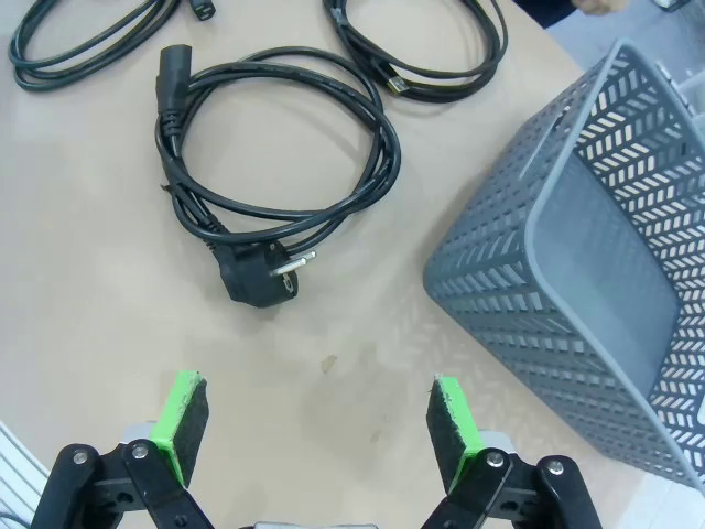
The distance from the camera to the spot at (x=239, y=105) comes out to 0.254 meters.
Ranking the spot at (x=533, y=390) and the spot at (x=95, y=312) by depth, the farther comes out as the spot at (x=533, y=390).
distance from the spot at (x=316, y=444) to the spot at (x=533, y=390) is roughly 0.168 meters
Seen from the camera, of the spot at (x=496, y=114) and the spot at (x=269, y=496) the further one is the spot at (x=496, y=114).
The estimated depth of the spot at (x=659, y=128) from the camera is 0.236 meters.
